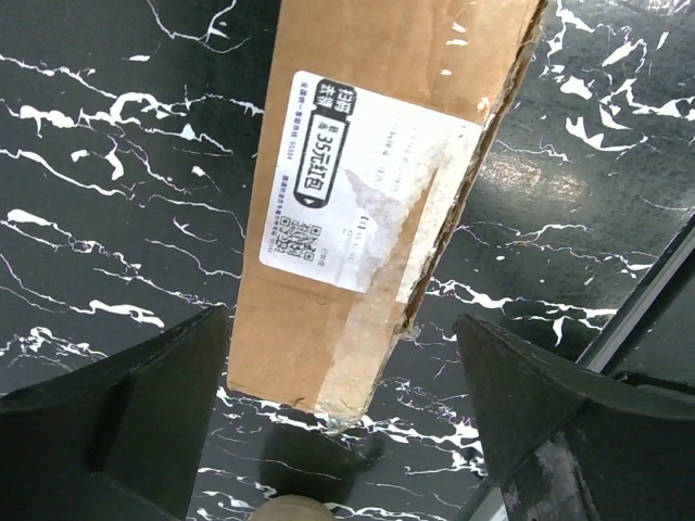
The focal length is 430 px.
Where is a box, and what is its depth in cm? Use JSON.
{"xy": [392, 91], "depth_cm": 13.2}
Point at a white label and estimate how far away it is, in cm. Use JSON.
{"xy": [361, 156], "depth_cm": 14.4}
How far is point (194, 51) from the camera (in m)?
0.20
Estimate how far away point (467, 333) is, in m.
0.14
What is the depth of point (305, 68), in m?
0.13
